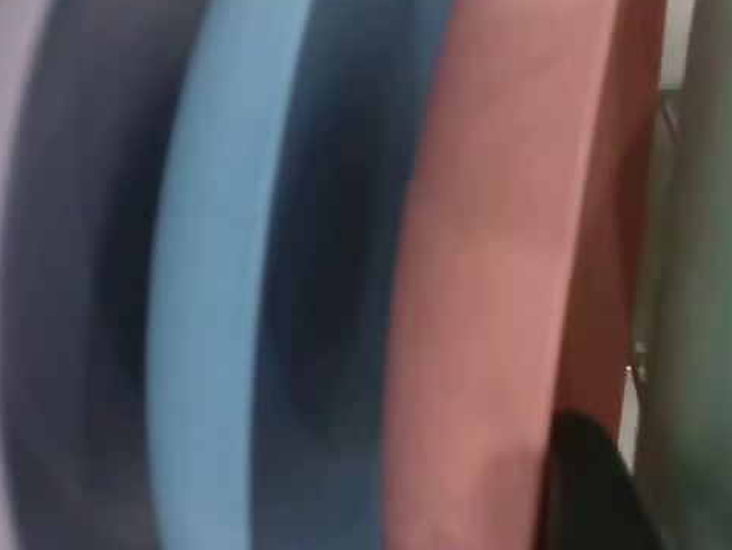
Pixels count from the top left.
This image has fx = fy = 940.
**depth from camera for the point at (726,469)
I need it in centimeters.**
12.3 centimeters

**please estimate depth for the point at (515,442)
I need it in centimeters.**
9.9 centimeters

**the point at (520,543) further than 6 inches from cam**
No

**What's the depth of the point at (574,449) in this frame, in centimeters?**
10.4 centimeters

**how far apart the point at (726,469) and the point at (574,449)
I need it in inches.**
1.2 inches

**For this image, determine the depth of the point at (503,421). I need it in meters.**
0.100 meters

